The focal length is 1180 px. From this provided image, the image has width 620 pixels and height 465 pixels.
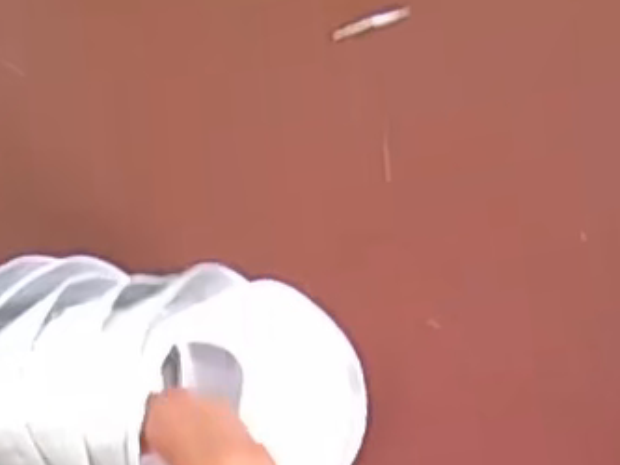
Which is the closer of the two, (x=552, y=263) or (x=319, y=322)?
(x=319, y=322)

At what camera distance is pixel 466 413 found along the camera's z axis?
665mm

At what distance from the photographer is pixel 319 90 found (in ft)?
2.167

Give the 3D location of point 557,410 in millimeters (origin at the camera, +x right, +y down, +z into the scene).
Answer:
(141, 102, 680)

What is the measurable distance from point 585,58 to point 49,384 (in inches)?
14.64

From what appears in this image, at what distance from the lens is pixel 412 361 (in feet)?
2.165

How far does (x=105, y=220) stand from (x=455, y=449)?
23.3cm

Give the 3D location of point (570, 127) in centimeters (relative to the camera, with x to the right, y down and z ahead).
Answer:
(14.8, -6.0, 69.2)

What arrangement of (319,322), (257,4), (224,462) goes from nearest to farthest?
(224,462)
(319,322)
(257,4)

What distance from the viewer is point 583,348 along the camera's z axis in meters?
0.685

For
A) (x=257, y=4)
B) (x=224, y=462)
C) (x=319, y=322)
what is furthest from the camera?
(x=257, y=4)

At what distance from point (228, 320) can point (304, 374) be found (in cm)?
4.7

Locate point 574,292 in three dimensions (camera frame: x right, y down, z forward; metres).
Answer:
(0.150, 0.035, 0.684)

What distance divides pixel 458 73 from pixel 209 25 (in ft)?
0.470

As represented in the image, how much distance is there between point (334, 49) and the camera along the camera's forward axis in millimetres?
663

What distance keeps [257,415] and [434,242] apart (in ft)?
0.500

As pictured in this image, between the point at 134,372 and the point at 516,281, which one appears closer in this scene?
the point at 134,372

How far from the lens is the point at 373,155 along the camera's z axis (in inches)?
26.06

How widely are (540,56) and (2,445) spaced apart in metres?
0.379

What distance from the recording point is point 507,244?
67.6cm

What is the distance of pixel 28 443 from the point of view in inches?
19.64

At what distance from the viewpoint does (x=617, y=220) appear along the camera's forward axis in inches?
27.12
